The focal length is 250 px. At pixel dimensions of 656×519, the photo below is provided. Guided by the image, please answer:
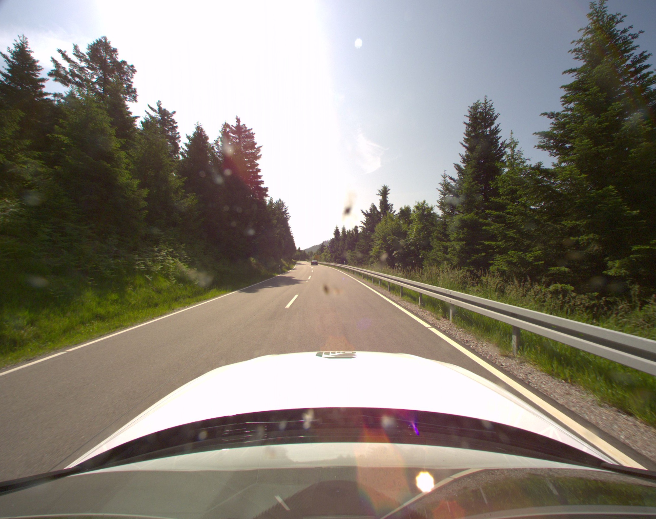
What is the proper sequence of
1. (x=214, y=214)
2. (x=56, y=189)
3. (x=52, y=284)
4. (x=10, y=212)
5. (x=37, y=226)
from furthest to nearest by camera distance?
1. (x=214, y=214)
2. (x=56, y=189)
3. (x=37, y=226)
4. (x=10, y=212)
5. (x=52, y=284)

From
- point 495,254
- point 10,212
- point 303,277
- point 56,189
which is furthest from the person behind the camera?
point 303,277

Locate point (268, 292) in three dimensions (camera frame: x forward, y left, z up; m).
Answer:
(12.23, 3.20, -1.69)

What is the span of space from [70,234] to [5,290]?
3919mm

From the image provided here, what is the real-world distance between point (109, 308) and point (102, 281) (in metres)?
1.81

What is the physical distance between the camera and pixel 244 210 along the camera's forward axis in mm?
24232

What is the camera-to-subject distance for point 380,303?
8.39 meters

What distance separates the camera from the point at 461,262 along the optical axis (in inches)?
606

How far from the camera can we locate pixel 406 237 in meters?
32.4

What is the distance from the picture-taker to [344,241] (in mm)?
78048

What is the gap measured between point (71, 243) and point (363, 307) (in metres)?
11.5

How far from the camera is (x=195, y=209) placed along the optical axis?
20504 millimetres

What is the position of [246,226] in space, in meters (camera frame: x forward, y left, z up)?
(24.97, 8.71, 3.17)

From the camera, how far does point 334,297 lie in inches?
392

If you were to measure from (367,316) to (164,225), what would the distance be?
16.4 metres

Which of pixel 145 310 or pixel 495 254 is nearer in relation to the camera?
pixel 145 310

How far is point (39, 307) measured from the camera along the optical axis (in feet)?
21.7

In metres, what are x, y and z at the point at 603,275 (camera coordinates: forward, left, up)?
(10.07, -11.12, -0.71)

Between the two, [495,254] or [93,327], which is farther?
[495,254]

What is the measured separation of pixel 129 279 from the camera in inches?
402

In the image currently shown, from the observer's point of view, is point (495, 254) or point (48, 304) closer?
point (48, 304)

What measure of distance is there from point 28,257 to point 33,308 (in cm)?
235

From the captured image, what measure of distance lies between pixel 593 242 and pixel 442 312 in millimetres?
7317
